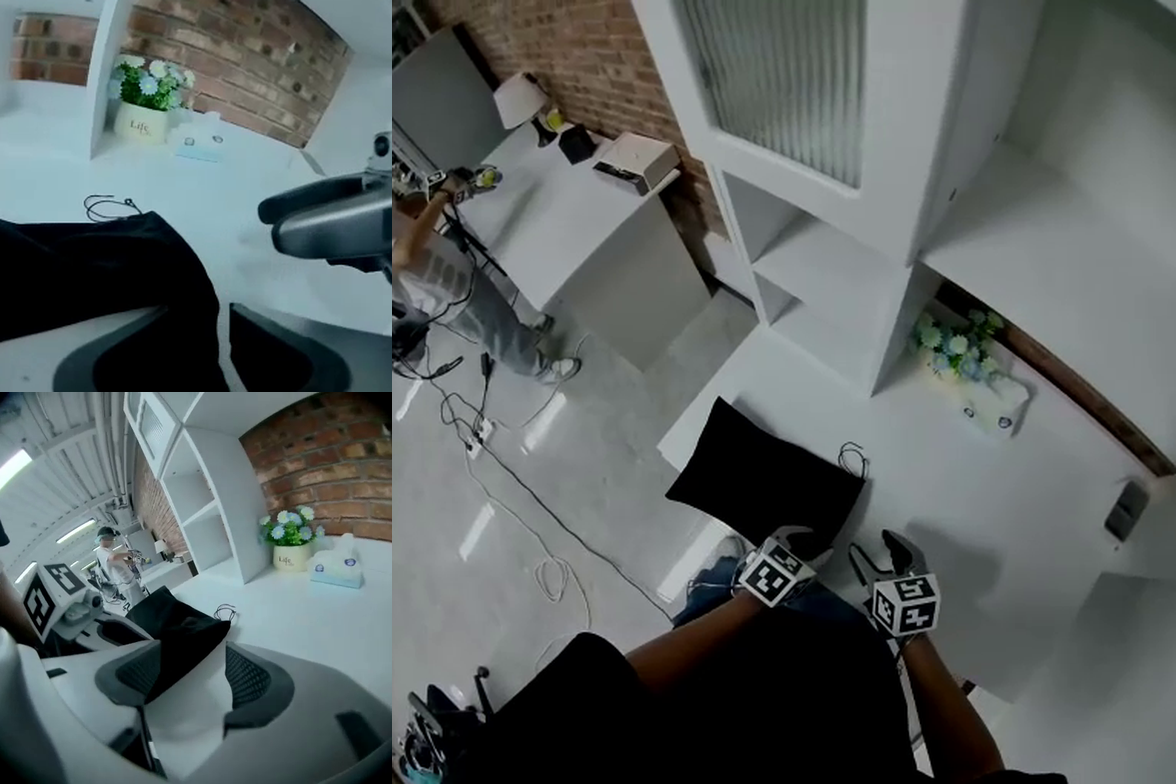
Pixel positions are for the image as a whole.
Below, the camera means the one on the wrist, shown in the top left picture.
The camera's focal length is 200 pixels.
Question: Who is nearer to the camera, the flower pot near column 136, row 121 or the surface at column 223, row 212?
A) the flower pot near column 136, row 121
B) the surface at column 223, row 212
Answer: B)

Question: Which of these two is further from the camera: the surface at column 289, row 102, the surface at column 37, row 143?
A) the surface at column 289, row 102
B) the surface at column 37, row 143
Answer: A)

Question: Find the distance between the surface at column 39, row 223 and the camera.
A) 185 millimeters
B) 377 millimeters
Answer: A)

